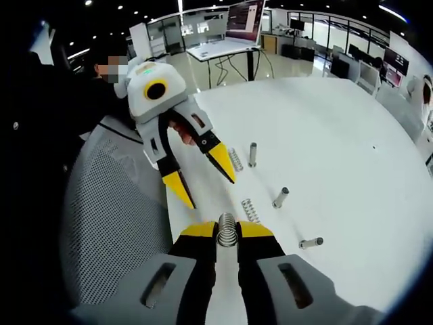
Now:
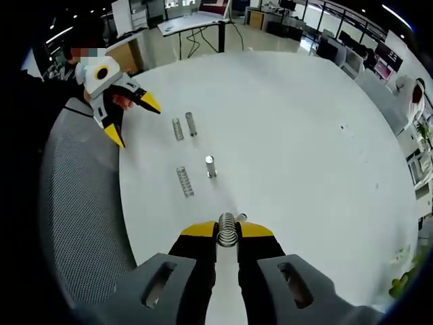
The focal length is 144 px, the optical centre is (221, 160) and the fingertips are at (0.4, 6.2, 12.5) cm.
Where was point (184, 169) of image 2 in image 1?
[249, 201]
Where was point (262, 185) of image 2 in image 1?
[320, 211]
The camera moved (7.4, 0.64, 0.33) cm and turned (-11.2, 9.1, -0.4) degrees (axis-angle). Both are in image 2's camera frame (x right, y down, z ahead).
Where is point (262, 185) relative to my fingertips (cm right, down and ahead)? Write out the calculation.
Same point in image 1: (320, 211)
Lens distortion: too large to triangulate
Depth by eye ~ 23.8 cm
Right of the camera ~ 7.0 cm
Down from the camera ~ 4.3 cm
Offset = (right, down, depth) - fingertips = (7.0, 4.3, 23.8) - (0.4, 6.2, 12.5) = (6.6, -1.9, 11.3) cm
Would closing now pinch that exact spot? no
